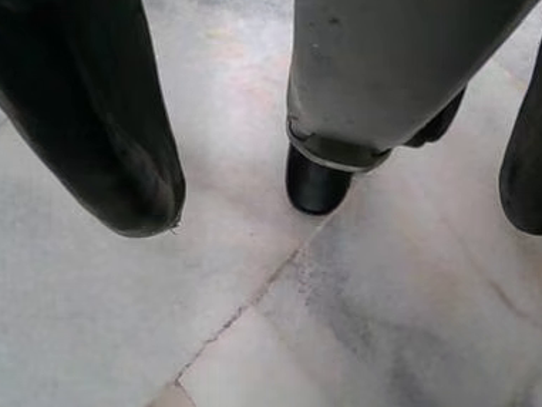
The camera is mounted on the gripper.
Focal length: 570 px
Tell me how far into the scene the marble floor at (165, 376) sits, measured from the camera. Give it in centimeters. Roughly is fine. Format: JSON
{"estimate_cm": 58}
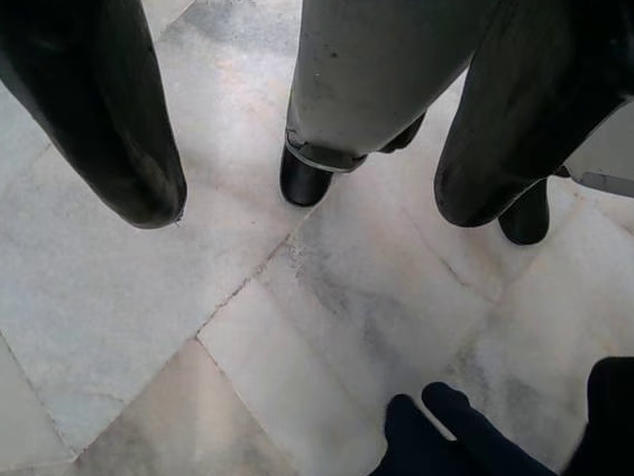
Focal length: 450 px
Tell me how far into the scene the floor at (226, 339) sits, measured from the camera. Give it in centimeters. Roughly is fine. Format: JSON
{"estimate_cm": 58}
